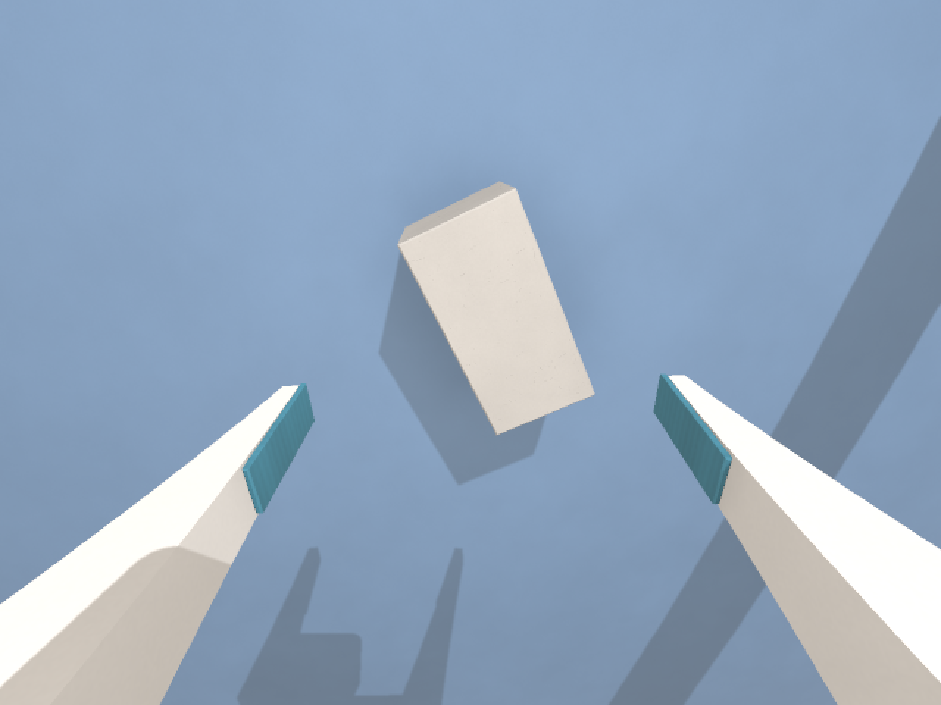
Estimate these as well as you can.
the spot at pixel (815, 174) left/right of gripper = Right
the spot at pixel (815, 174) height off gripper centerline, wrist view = Up: 40 millimeters
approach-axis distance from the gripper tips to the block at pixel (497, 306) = 80 millimeters
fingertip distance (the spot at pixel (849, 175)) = 236 millimeters
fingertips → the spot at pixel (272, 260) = 158 millimeters
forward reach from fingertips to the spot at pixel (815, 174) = 143 millimeters
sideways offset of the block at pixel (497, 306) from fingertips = Right: 8 millimeters
